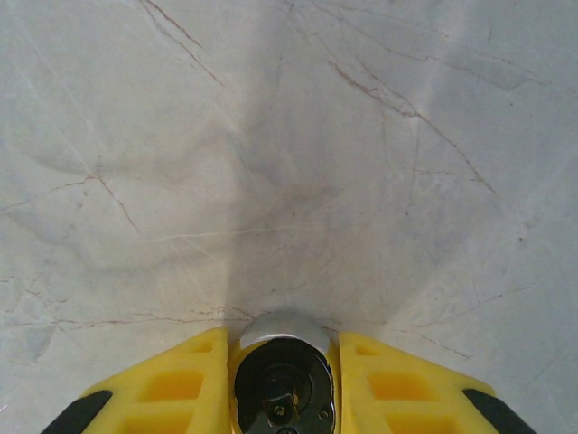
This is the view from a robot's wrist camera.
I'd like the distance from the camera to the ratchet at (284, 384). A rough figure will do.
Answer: Around 8 centimetres.
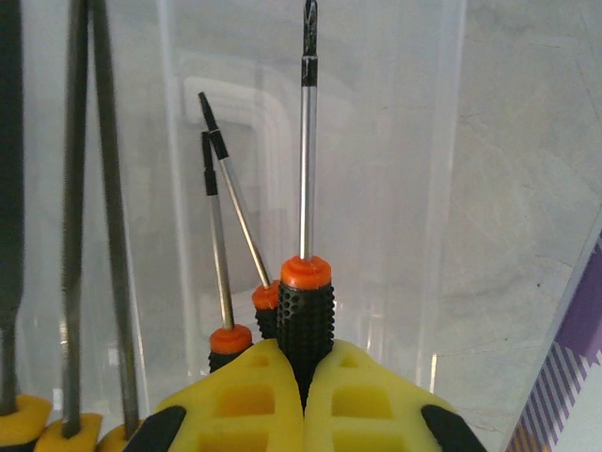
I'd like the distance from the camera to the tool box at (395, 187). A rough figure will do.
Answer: Around 22 centimetres.
